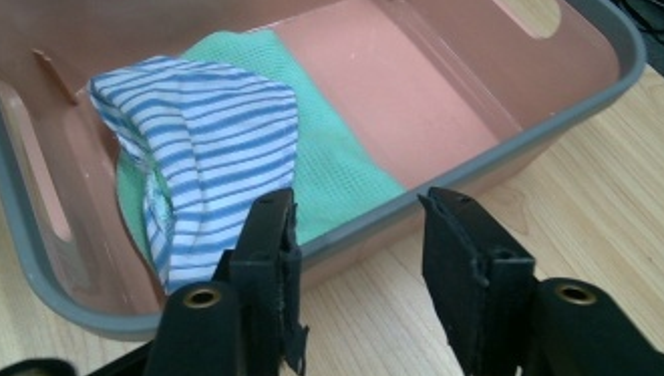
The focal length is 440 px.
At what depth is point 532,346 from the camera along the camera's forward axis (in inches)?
2.90

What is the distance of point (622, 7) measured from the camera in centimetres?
144.5

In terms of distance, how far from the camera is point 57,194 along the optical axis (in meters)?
0.178

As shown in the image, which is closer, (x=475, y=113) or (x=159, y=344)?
(x=159, y=344)

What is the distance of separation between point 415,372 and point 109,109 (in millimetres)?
203

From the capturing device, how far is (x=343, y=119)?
0.270 metres

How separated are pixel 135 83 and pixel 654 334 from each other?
0.987 ft

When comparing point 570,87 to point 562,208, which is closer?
point 570,87

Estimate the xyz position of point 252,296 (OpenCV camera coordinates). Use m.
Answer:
(-0.013, 0.018, 0.073)

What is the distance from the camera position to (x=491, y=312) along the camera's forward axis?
74mm

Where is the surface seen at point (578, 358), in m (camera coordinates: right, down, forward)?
(0.032, 0.022, 0.056)

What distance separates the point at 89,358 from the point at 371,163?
16.3 centimetres

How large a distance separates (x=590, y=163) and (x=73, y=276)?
11.43 inches

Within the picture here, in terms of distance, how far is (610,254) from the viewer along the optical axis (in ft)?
0.826

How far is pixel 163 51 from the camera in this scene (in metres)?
0.272

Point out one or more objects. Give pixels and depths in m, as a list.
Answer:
- blue-and-white striped cloth (198, 143): 0.220 m
- green cloth (339, 173): 0.222 m

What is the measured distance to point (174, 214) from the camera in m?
0.199

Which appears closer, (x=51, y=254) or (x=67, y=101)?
(x=51, y=254)
